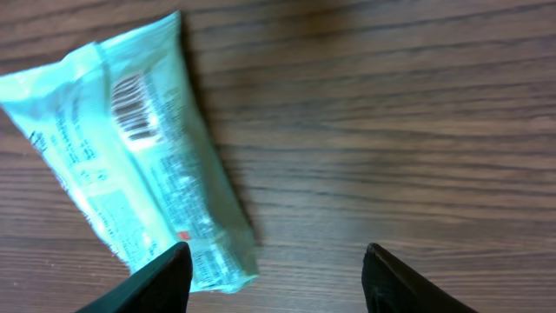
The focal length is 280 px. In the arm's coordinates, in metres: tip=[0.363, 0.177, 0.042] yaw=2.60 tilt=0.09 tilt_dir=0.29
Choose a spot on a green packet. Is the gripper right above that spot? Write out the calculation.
Green packet: pixel (101, 108)
Going straight down, the gripper lands at: (282, 178)
Gap right in the picture ≈ -0.070 m
Gap up in the picture ≈ 0.039 m
Picture right, in the arm's axes = (cos(yaw), sin(yaw)) = (cos(2.60), sin(2.60)) = (-0.857, 0.516)
Picture up, in the arm's axes = (-sin(yaw), cos(yaw)) = (-0.516, -0.857)
Move = gap right * picture right + gap up * picture up = -0.070 * (-0.857, 0.516) + 0.039 * (-0.516, -0.857) = (0.040, -0.070) m
Target = tip + move = (0.363, 0.177) + (0.040, -0.070) = (0.403, 0.107) m
Length of the move = sqrt(0.040^2 + (-0.070)^2) = 0.081 m
Lined up (within 0.02 m)? 0.081 >= 0.02, so no
